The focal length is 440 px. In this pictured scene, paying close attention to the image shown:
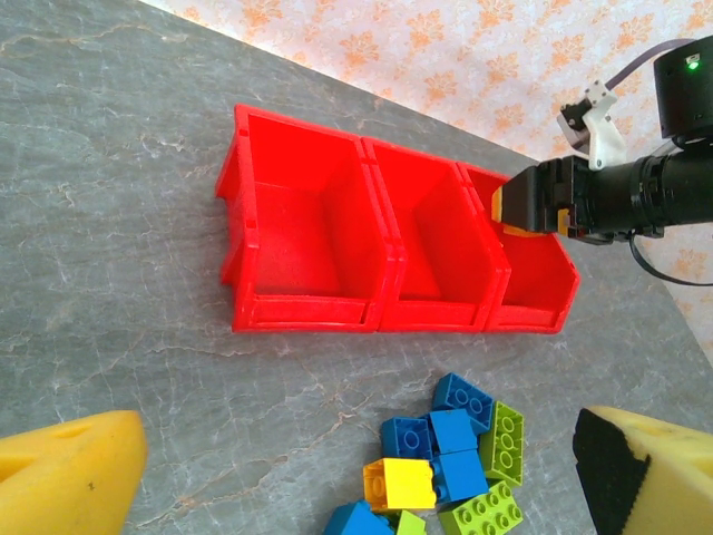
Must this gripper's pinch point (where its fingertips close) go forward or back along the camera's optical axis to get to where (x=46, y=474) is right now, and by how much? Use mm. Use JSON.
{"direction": "back", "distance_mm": 25}

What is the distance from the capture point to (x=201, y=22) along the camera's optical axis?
0.534 m

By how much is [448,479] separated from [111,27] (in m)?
0.533

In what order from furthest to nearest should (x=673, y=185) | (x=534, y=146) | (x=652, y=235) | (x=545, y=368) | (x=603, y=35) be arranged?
(x=534, y=146)
(x=603, y=35)
(x=545, y=368)
(x=652, y=235)
(x=673, y=185)

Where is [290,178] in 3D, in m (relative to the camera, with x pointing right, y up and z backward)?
(-0.060, 0.088, -0.432)

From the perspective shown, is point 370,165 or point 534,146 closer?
point 370,165

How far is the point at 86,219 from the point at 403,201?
31.1cm

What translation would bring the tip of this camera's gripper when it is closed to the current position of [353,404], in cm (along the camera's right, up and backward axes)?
(0.1, -7.4, -25.9)

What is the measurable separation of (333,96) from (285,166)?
214mm

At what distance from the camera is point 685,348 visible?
66.9cm

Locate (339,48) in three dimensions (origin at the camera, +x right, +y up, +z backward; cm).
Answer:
(-1.6, 30.2, -59.8)

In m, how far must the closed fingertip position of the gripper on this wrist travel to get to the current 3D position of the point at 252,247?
0.214

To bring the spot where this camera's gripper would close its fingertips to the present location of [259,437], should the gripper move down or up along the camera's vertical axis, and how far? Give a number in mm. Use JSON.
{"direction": "down", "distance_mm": 83}

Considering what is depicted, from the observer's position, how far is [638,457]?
0.072 meters

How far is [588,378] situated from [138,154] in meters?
0.537

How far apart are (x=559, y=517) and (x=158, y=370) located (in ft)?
1.192

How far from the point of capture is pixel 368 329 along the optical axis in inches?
14.20

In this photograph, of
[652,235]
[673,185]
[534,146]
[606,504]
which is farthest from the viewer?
[534,146]

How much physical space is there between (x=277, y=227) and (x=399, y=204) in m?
0.155

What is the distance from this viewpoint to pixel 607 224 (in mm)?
366

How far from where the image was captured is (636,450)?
0.239ft

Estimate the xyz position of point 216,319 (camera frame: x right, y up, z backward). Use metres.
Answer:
(-0.103, -0.039, -0.336)

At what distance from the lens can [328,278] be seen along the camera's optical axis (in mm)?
405

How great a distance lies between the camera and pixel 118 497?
0.087m

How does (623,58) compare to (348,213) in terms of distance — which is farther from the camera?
(623,58)

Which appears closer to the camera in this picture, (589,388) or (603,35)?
(589,388)

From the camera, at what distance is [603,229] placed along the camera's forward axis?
37.2 centimetres
